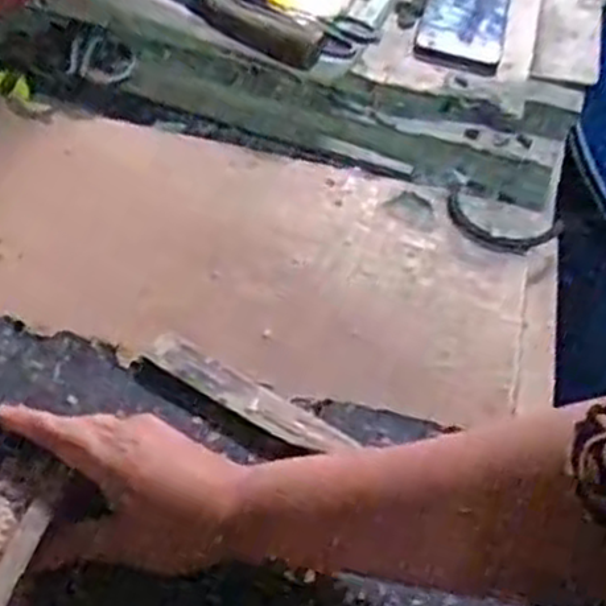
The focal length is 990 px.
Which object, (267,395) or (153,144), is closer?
(267,395)

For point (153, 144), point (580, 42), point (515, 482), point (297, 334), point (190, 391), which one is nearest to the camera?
point (515, 482)

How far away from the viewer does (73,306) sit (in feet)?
2.053

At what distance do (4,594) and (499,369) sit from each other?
0.335 metres

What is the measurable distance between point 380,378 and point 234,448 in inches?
4.35

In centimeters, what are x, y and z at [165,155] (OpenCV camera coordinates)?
(-10.3, -11.1, 73.9)

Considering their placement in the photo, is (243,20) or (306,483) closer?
(306,483)

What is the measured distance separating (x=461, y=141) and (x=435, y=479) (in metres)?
0.407

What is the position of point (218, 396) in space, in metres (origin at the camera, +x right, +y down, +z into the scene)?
(-0.050, 0.055, 0.584)

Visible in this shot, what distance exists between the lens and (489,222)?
0.745 meters

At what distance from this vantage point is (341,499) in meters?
0.469

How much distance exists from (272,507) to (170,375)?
0.465 feet

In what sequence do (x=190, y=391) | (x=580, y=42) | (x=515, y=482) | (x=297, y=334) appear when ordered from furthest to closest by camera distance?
(x=580, y=42)
(x=297, y=334)
(x=190, y=391)
(x=515, y=482)

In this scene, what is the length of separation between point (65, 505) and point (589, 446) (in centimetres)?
25.9

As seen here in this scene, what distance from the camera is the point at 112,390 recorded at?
588 millimetres

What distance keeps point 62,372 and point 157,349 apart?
0.190 feet

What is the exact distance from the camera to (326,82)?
0.813m

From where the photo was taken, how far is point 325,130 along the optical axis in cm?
81.3

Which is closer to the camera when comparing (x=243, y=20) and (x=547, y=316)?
(x=547, y=316)

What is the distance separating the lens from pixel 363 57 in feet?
2.682

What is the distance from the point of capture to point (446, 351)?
0.648m

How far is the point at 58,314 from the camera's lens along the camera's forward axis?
62.3 cm

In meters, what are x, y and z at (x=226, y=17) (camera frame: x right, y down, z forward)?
(-0.064, -0.237, 0.816)
